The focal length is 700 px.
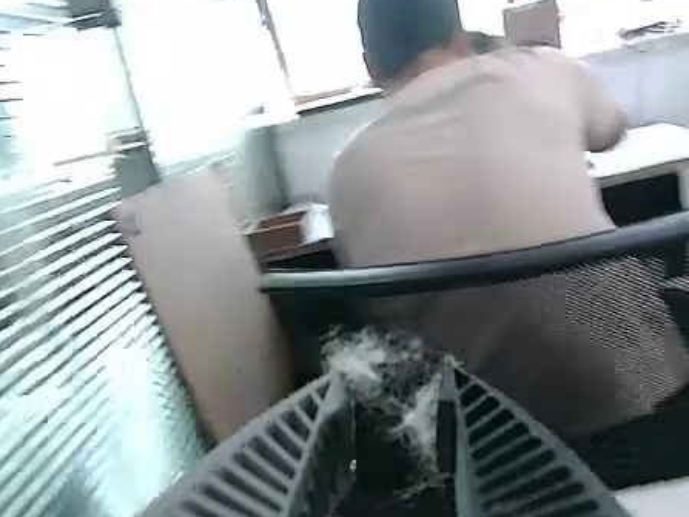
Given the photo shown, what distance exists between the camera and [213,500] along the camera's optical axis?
9.2 cm

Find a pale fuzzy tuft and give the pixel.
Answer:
[381, 397]

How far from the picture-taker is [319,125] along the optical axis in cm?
206.2

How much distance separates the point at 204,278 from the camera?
1.294 meters

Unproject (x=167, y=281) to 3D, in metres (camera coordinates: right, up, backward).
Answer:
(-0.290, -0.038, -1.167)

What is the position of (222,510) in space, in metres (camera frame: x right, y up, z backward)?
(-0.015, -0.032, -0.091)

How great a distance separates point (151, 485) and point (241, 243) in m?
0.631

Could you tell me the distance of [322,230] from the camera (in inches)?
63.93

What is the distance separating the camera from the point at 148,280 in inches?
44.06

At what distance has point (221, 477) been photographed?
3.79 inches

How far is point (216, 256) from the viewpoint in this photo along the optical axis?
1.380 metres

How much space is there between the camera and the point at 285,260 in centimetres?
158.6
